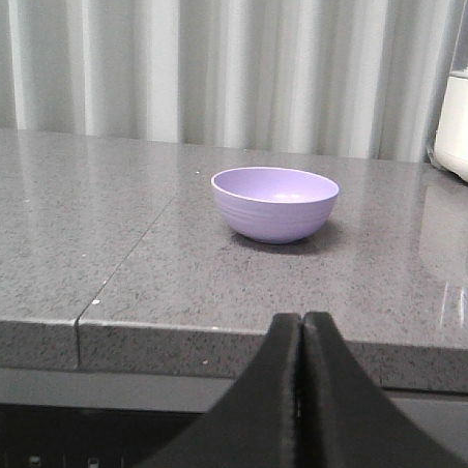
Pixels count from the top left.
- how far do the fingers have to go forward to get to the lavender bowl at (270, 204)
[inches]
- approx. 13.7 in
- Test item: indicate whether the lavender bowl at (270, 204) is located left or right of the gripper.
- left
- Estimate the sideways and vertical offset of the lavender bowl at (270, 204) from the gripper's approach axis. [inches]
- 1.1 in to the left, 3.3 in down
